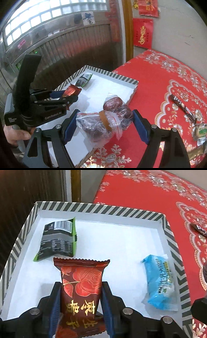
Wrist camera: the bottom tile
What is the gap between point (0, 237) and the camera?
0.269 meters

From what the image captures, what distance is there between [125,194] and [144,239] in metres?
0.148

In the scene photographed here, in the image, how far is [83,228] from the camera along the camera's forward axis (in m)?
0.218

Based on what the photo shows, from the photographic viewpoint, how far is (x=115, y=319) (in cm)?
7.6

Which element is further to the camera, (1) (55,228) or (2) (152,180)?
(2) (152,180)

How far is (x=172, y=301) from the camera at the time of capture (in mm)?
154

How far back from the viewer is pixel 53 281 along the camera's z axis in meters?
0.163

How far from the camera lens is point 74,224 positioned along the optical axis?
18.7cm

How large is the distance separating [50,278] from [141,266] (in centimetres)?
13.0

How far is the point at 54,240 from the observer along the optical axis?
0.537ft

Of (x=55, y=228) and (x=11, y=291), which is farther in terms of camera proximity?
(x=55, y=228)

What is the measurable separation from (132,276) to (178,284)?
2.73 inches

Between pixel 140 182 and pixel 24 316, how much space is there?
1.431 feet

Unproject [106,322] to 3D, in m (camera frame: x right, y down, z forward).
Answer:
(0.004, 0.047, 0.086)

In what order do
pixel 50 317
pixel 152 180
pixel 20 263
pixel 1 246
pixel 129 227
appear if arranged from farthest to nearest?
pixel 152 180, pixel 1 246, pixel 129 227, pixel 20 263, pixel 50 317

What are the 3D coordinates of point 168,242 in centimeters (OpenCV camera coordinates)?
(10.8, -1.7, 20.3)

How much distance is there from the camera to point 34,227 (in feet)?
0.642

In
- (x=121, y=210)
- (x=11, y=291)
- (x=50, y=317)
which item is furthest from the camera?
(x=121, y=210)

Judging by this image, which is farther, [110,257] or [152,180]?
[152,180]

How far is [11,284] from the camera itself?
0.135 metres

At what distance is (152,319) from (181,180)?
27.12 inches

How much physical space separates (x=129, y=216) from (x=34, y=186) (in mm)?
331

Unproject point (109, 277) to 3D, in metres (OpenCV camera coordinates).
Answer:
(0.008, 0.030, 0.179)
